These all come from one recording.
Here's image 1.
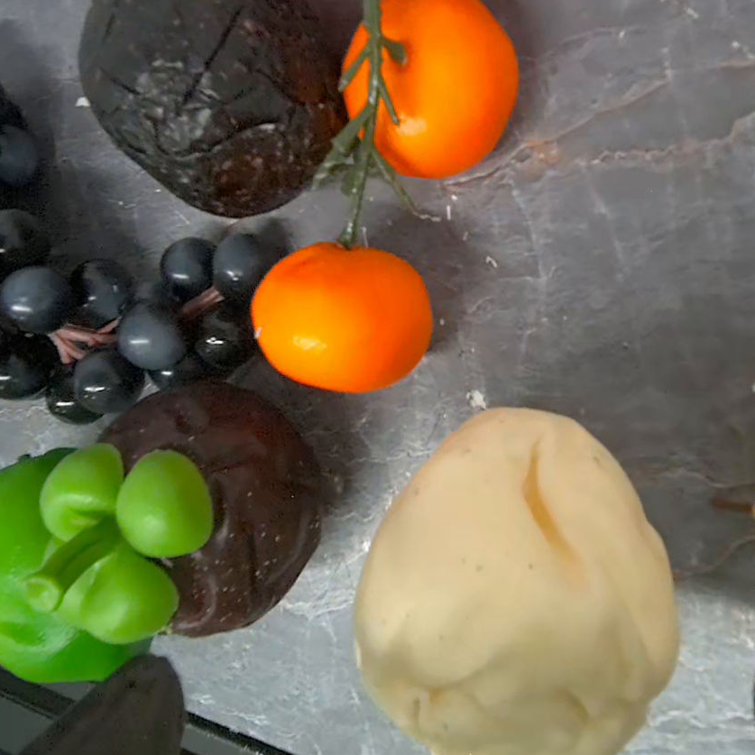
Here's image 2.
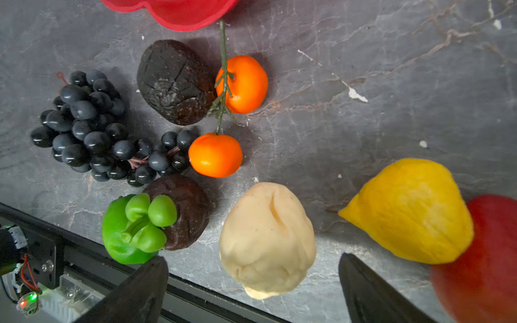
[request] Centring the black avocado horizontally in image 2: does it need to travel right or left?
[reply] right
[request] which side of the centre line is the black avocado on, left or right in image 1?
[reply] left
